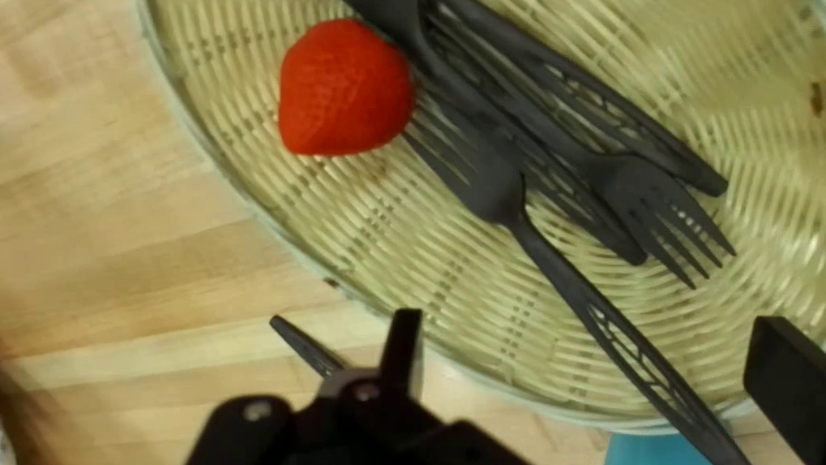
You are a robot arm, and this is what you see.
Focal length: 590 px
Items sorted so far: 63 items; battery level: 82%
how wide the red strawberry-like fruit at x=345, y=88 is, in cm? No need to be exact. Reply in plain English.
4 cm, roughly.
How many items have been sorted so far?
63 items
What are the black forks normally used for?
Eating food
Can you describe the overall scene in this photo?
A pale basket sits on a light wooden surface, holding a red strawberry-like object and several black utensils, including forks. Dark gripper fingers reach in from the bottom and right edges, and a bit of something blue shows beneath the basket's rim.
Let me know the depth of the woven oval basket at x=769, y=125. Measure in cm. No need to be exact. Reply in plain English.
The depth is 19 cm.
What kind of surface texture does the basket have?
A woven texture
